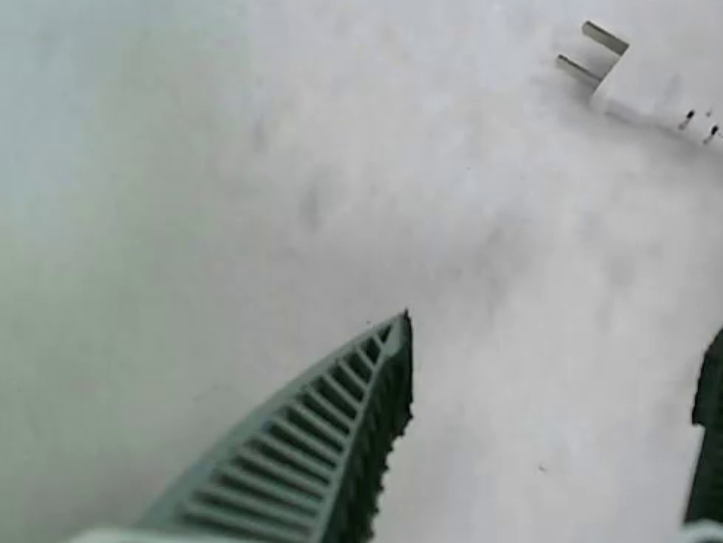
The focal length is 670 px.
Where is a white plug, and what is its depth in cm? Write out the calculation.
Pixel: (637, 92)
Opposite edges: (636, 123), (667, 61)
Apparent size = sqrt((667 - 636)^2 + (123 - 61)^2) = 69 px
Physical size ≈ 1.6 cm
Depth = focal length * physical size / apparent size = 670 * 1.6 / 69 = 15.5 cm
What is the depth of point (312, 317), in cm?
16.3
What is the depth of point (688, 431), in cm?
15.4
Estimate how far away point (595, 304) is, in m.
0.160
